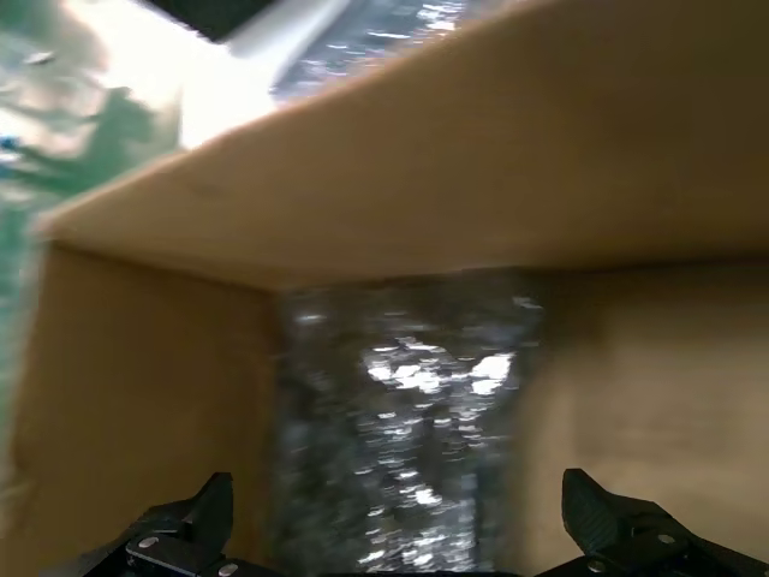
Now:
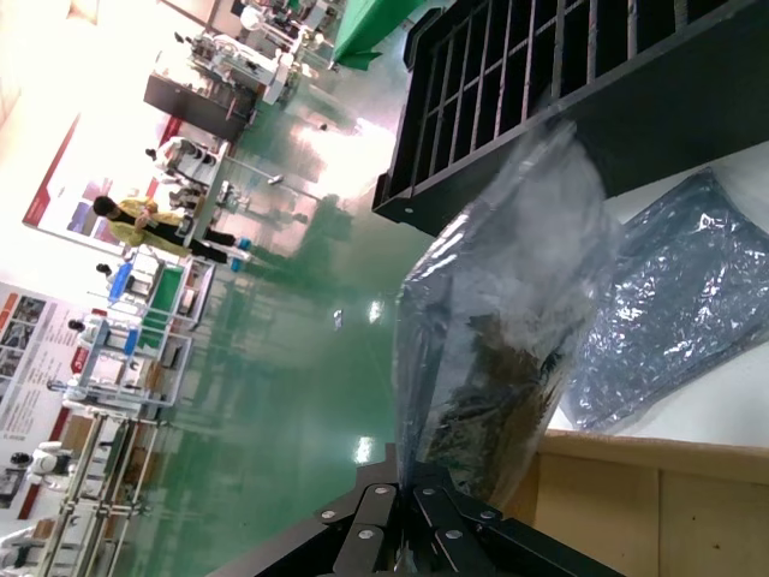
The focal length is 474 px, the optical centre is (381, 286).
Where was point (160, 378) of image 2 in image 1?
out of view
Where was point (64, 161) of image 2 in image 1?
out of view
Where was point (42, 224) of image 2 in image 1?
out of view
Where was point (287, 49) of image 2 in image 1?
out of view
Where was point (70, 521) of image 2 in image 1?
out of view
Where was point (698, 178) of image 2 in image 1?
out of view
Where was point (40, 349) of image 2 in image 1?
out of view
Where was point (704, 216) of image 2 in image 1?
out of view
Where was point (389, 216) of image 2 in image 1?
out of view
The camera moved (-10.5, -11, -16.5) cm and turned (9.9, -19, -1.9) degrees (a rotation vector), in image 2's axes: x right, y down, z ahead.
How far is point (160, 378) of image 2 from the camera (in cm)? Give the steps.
In image 1: out of view, so can't triangulate
Estimated depth ≈ 604.3 cm
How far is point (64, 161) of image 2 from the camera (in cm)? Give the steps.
In image 1: out of view, so can't triangulate
Estimated depth ≈ 638.4 cm
